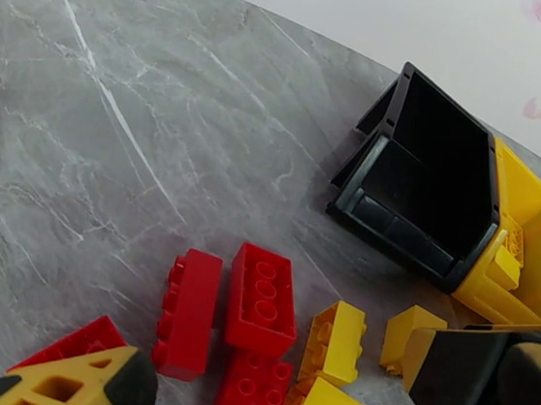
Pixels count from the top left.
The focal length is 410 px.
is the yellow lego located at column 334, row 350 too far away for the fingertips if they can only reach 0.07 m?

Yes.

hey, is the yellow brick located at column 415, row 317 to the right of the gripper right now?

Yes.

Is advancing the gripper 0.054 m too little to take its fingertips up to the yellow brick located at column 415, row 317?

Yes.

